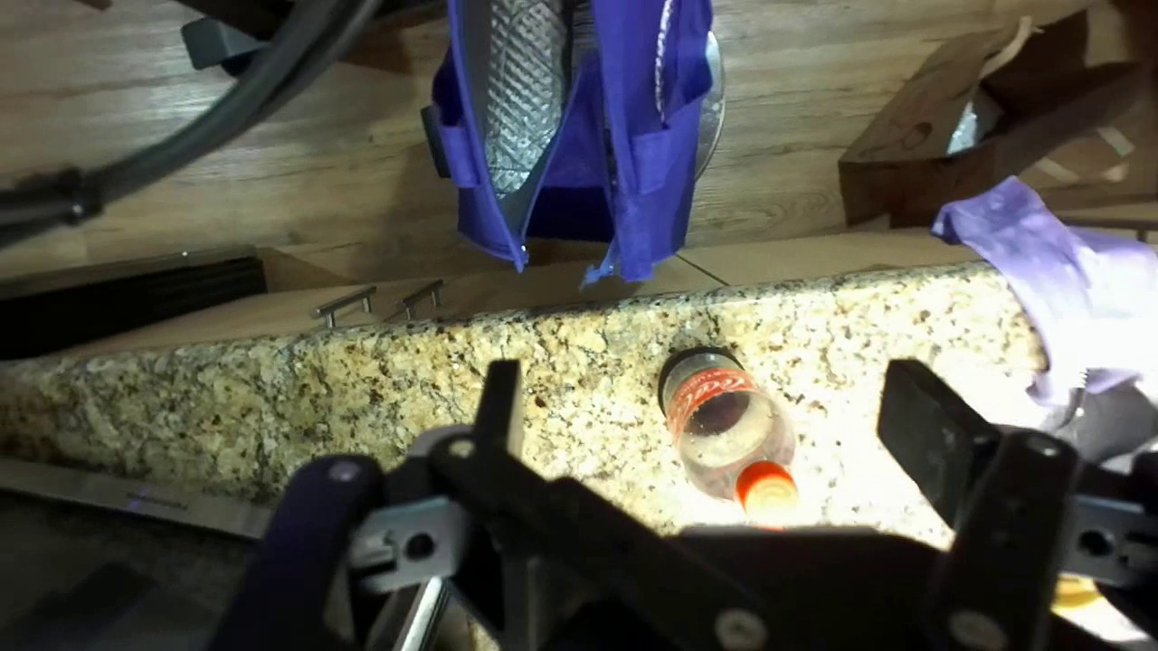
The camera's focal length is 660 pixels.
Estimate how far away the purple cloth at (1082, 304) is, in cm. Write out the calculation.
Actual size ≈ 19.0 cm
Edges: (1007, 179), (1128, 380)
Apparent size = sqrt((1128 - 1007)^2 + (380 - 179)^2) = 235 px
Distance = focal length * actual size / apparent size = 660 * 19.0 / 235 = 53.4 cm
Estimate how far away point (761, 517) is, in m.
0.323
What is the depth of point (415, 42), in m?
1.309
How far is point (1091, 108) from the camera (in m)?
1.065
